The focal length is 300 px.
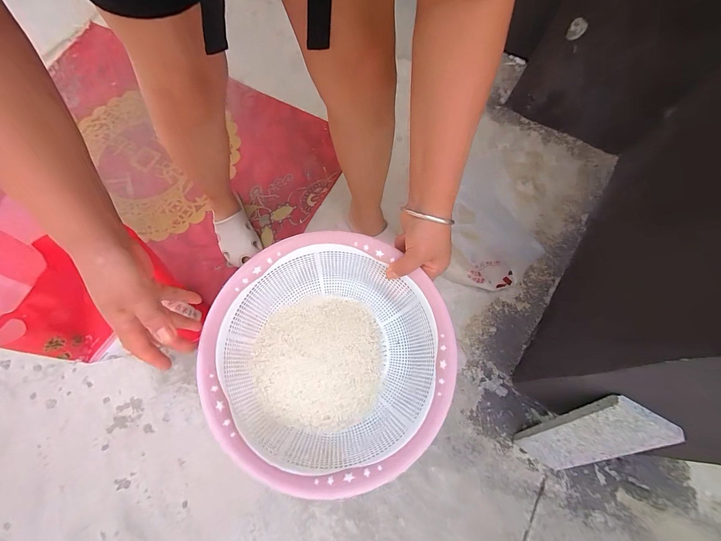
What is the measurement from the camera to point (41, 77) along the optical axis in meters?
0.270

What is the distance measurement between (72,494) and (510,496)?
3.183 feet

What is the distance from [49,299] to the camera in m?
0.446

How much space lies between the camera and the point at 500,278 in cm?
77.0

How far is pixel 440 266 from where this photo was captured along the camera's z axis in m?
0.374

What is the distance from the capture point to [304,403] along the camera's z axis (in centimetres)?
39.9

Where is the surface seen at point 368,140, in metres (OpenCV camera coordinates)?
(0.014, -0.240, 0.561)

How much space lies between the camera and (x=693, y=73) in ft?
2.121

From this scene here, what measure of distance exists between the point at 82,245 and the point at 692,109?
1.084 meters

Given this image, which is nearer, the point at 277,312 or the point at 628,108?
the point at 277,312

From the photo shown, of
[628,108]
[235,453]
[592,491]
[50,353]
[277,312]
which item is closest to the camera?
[235,453]

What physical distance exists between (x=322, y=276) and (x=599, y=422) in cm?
57.3

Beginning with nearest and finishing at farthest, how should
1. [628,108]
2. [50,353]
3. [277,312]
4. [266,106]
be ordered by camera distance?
[277,312] < [50,353] < [628,108] < [266,106]

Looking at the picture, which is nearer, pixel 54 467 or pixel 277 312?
pixel 277 312

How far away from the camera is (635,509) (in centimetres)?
70.3

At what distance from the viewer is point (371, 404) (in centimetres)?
41.8

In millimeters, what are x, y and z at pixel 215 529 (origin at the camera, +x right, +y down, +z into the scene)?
(-307, 549, 641)

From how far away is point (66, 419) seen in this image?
70.4 centimetres

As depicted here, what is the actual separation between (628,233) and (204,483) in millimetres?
1191

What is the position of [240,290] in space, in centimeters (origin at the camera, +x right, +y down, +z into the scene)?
(-14.7, 2.4, 36.9)

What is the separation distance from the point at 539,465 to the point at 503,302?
395mm

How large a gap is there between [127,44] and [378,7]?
1.146 feet

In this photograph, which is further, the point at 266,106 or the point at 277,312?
the point at 266,106
